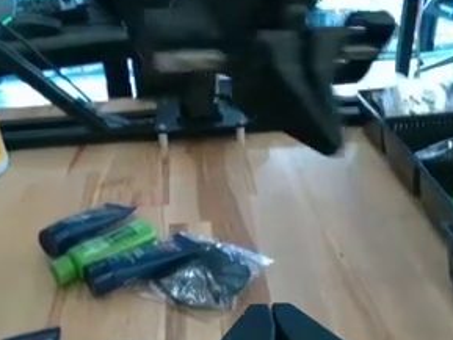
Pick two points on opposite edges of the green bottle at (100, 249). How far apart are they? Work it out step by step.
Real size ≈ 9.7 cm
Edges: (54, 274), (149, 225)
Size in pixels = √((149 − 54)² + (274 − 225)²) = 107 px
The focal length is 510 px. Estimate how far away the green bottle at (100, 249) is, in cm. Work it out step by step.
Distance from the camera = focal length × real size / size in pixels = 510 × 9.7 / 107 = 46.2 cm
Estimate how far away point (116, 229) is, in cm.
48.4
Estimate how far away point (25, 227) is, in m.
0.536
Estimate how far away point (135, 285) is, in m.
0.449
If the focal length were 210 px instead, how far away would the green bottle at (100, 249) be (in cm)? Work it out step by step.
Distance from the camera = focal length × real size / size in pixels = 210 × 9.7 / 107 = 19.0 cm
